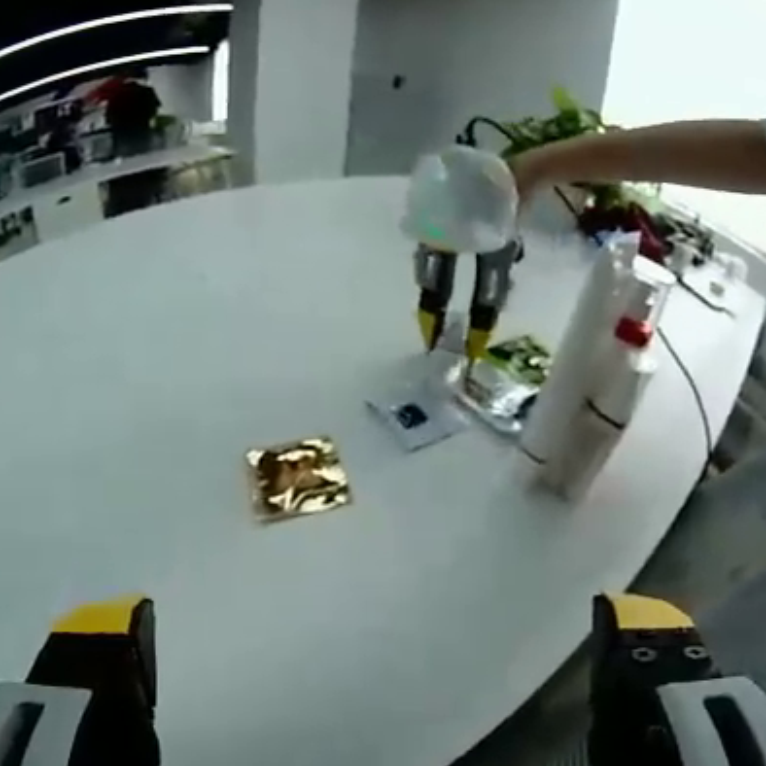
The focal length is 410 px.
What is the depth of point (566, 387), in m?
0.216
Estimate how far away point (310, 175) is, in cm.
251.4
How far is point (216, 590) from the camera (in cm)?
21.3
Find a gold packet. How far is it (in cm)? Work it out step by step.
Position in the image: (296, 477)
Edge pixels: (253, 487), (343, 469)
Apparent size = √((343 - 253)² + (487 - 469)²) = 92 px
Physical size ≈ 6.3 cm
Depth = focal length · physical size / apparent size = 410 · 6.3 / 92 = 28.1 cm
